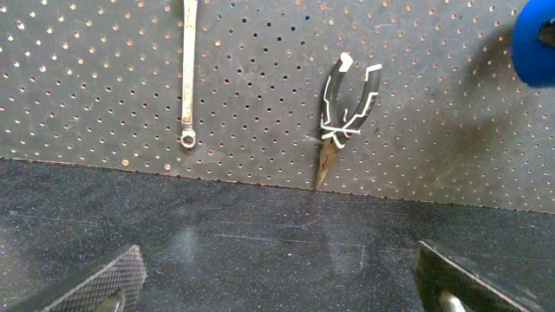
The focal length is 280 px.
- the blue tape roll at (532,52) left/right of gripper: right
- forward TCP travel left to the pegboard at (453,146) (inches): 10.9
- the long silver wrench at (189,61) forward offset from fingertips along the gripper's pointing direction (inches): 9.4
- the pegboard at (453,146) left-right relation to gripper: right
- Cam-frame fingertip up/down to face the blue tape roll at (532,52): up
- the long silver wrench at (189,61) offset left or right of the gripper (inches): left by 4.1
- the blue tape roll at (532,52) z distance from camera (inches): 10.7
